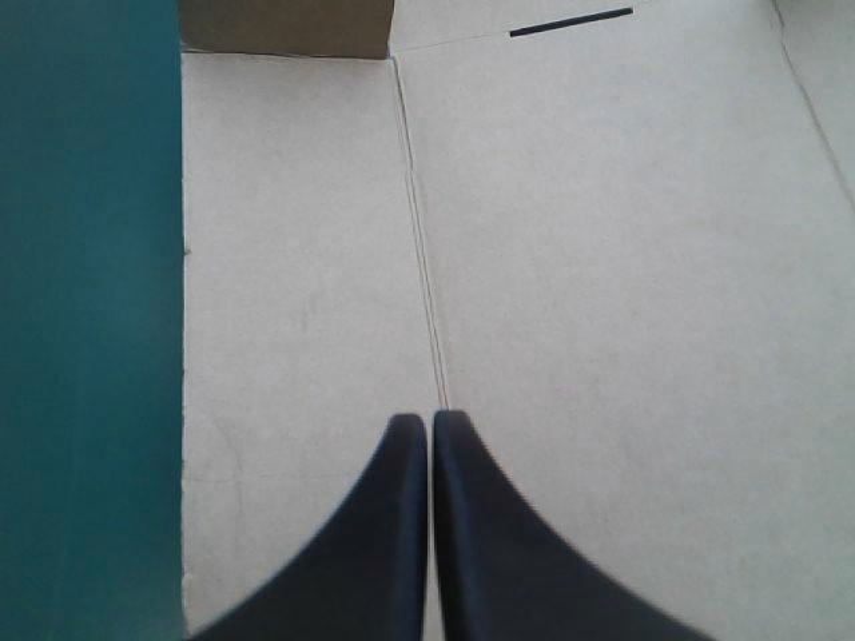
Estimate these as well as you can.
The separation between the fingertips and the teal-green cover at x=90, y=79 measures thirty-two centimetres.
